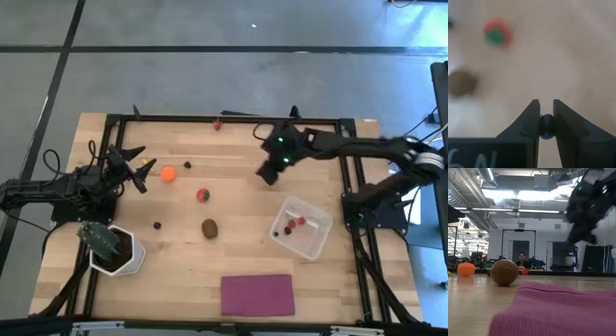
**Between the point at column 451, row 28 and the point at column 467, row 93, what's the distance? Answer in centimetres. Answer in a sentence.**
The estimated distance from the point at column 467, row 93 to the point at column 451, row 28 is 19 cm.

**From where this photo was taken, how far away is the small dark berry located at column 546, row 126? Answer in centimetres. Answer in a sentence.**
The depth of the small dark berry located at column 546, row 126 is 9 cm.

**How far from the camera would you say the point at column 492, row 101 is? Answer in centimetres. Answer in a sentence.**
The camera sees the point at column 492, row 101 at a depth of 28 cm.

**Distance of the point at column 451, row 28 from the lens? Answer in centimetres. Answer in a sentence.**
The point at column 451, row 28 lies at roughly 38 cm from the camera.

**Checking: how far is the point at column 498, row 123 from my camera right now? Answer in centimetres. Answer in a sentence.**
The point at column 498, row 123 is at a depth of 26 cm.

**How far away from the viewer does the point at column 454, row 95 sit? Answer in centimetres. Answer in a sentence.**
In this image, the depth of the point at column 454, row 95 is roughly 29 cm.

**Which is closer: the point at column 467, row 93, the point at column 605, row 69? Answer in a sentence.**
Of the point at column 605, row 69 and the point at column 467, row 93, the one nearer the lens is the point at column 605, row 69.

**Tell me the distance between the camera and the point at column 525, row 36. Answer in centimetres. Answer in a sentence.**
The point at column 525, row 36 has a depth from the camera of 26 cm.

